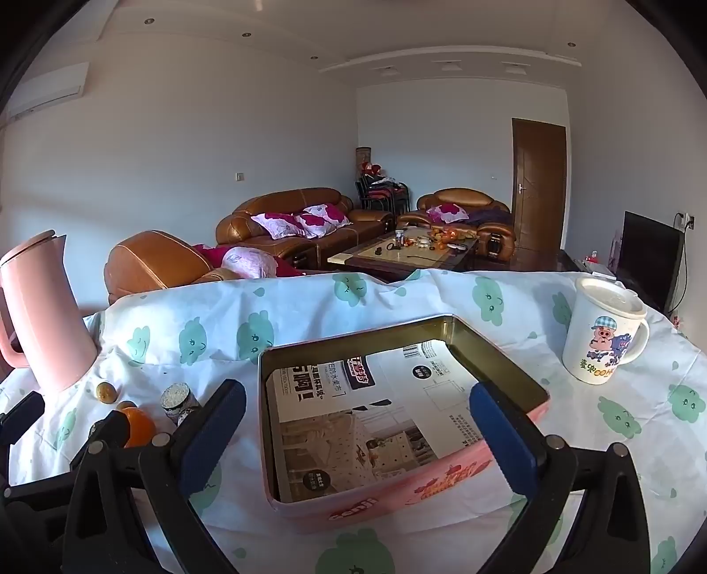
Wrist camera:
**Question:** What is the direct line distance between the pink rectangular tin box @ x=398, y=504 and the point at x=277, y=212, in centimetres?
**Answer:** It's about 283.8 cm.

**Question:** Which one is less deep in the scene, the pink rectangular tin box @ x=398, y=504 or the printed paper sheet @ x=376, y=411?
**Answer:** I'd say the pink rectangular tin box.

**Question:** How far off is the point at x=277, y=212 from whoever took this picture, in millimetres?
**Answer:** About 2619 mm.

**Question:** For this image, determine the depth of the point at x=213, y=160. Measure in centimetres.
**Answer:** Its depth is about 212.9 cm.

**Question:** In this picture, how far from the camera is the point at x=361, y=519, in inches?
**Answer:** Roughly 5.0 in.

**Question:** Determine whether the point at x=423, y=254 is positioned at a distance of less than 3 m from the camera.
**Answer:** yes

